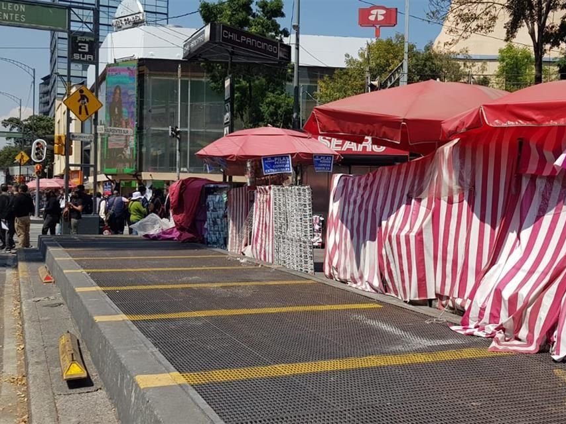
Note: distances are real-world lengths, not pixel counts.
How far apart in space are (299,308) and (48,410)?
2.88m

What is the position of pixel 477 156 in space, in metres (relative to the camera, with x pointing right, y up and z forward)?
(2.01, 0.58, 6.24)

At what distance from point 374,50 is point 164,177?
17.6 m

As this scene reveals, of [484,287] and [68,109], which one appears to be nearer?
[484,287]

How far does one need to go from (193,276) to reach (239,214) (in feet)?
11.8

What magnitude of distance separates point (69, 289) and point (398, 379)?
15.4 ft

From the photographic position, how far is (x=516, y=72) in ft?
106

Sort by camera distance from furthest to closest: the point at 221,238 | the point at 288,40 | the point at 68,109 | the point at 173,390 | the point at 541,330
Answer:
the point at 288,40 → the point at 68,109 → the point at 221,238 → the point at 541,330 → the point at 173,390

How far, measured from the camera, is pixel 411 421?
3.38 metres

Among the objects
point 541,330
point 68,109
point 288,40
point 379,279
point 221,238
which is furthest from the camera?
point 288,40

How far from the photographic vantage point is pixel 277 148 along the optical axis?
11374 millimetres

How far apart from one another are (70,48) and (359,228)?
1288 centimetres

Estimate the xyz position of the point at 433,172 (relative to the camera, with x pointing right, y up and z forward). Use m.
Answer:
(1.70, 0.45, 6.80)

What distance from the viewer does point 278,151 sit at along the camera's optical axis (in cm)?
1126

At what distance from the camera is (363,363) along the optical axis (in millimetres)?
4446

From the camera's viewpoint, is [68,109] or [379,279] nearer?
[379,279]

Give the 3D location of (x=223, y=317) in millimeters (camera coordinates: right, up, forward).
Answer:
(-586, -1044, 5946)

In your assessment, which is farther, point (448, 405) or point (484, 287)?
point (484, 287)

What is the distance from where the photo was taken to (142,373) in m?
3.85

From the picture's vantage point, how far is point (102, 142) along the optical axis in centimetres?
4265

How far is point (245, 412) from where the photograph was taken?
343cm

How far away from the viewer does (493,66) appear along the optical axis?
40245mm

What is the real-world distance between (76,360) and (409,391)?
275cm
